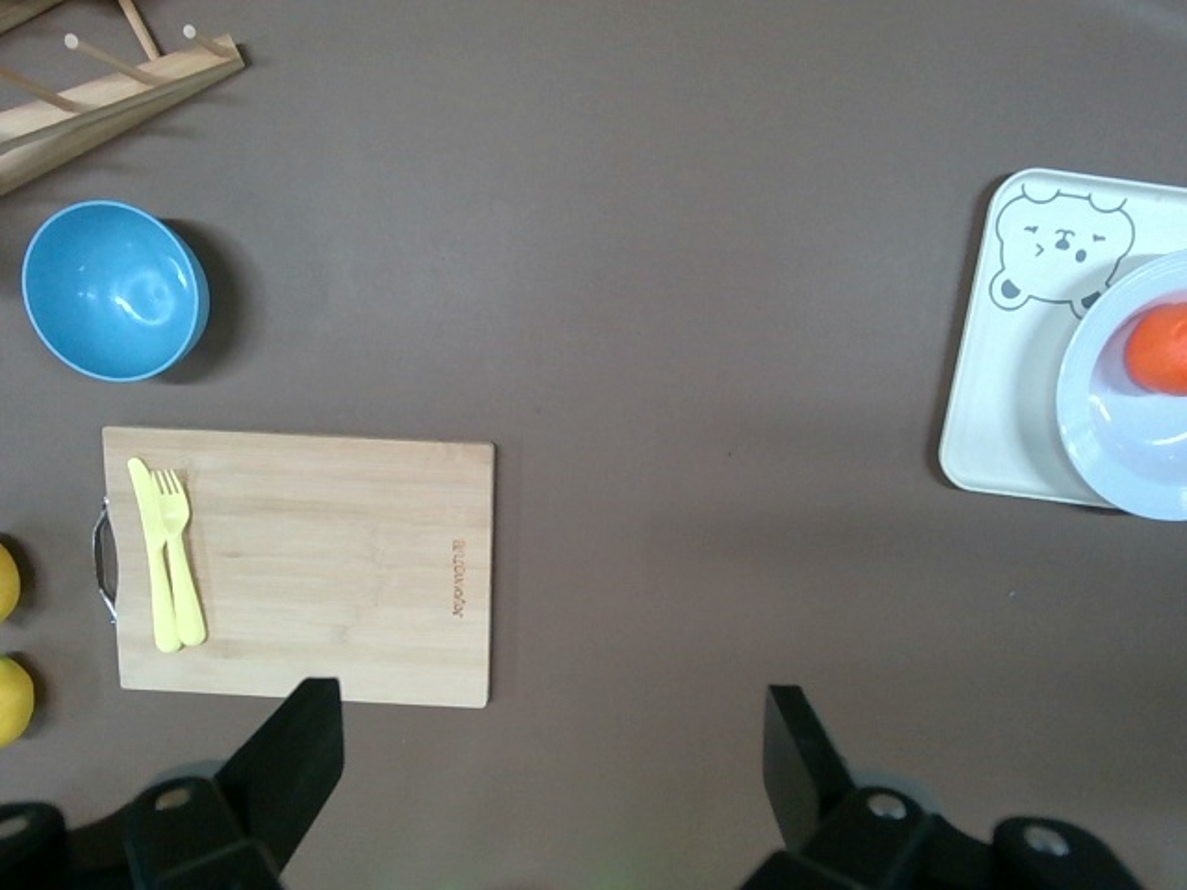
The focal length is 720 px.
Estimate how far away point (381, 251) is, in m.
0.59
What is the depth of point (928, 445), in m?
0.62
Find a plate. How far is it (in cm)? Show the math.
Location: (1123, 431)
Edge pixels: (1121, 280), (1121, 508)
Apparent size = 508 - 280 = 228 px
Physical size ~ 19.2 cm
Distance from the camera = focal length * physical size / apparent size = 720 * 19.2 / 228 = 60.6 cm
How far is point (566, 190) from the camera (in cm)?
58.5
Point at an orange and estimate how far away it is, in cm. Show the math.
Location: (1156, 351)
Edge pixels: (1155, 308), (1155, 390)
Apparent size = 390 - 308 = 82 px
Physical size ~ 6.5 cm
Distance from the camera = focal length * physical size / apparent size = 720 * 6.5 / 82 = 57.1 cm
